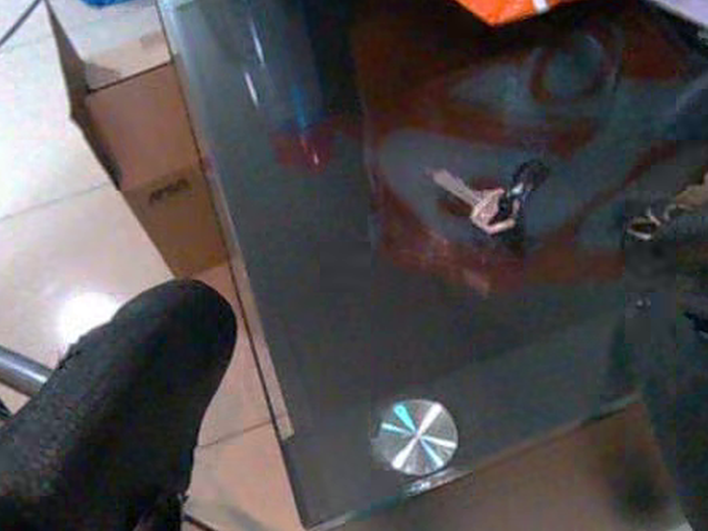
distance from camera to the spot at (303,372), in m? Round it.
About 0.26 metres from the camera.

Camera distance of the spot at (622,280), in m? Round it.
Roughly 0.26 metres.

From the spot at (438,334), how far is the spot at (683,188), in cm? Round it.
Just about 13 centimetres.

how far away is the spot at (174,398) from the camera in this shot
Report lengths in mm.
Its depth is about 83 millimetres.

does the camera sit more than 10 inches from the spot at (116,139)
yep

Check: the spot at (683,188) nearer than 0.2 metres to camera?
nope

